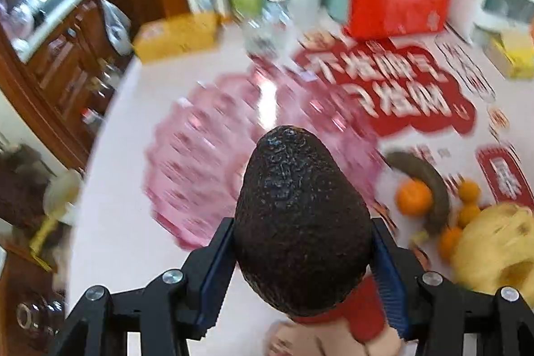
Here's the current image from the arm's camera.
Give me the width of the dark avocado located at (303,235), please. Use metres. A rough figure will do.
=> Approximately 0.05 metres
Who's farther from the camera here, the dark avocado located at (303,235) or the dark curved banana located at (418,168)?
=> The dark curved banana
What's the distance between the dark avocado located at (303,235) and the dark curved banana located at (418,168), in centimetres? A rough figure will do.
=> Approximately 30 centimetres
